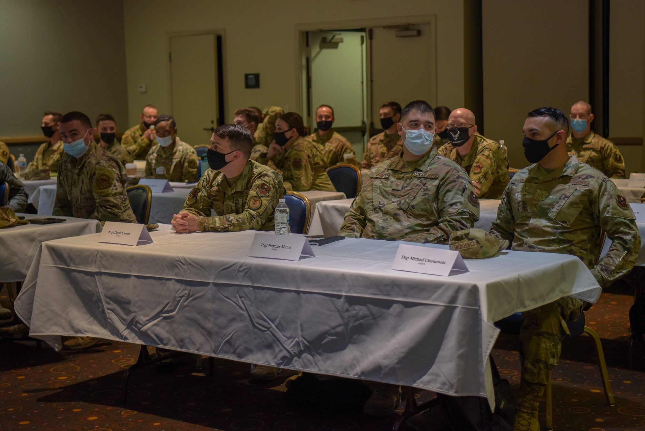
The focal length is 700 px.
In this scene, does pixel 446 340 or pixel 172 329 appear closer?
pixel 446 340

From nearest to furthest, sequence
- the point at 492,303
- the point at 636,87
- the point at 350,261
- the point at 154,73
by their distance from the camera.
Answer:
the point at 492,303 < the point at 350,261 < the point at 636,87 < the point at 154,73

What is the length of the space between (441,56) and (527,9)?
1.15 metres

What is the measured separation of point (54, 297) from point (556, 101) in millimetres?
6700

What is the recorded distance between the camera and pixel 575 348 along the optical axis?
3729 mm

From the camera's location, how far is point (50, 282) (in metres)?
3.07

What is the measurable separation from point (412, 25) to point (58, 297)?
6.96m

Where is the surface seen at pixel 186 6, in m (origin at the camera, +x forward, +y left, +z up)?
(10.61, 2.07, 3.18)

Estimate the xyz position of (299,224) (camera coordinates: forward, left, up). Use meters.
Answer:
(3.74, 0.12, -0.05)

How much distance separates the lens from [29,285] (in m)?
3.14

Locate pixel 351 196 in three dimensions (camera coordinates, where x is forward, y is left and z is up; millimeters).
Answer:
(5500, -225, 152)

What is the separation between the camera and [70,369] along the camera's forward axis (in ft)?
11.8

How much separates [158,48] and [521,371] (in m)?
9.65

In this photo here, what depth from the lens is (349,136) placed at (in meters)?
10.3

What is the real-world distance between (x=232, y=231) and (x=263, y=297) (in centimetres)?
87

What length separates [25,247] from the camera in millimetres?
3576

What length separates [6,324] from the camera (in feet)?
13.7

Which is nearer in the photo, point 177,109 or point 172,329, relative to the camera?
point 172,329

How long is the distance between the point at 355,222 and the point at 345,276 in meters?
1.00

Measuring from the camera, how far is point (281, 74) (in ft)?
32.8

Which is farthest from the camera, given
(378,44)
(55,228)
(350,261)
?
(378,44)

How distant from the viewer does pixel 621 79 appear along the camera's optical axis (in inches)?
308
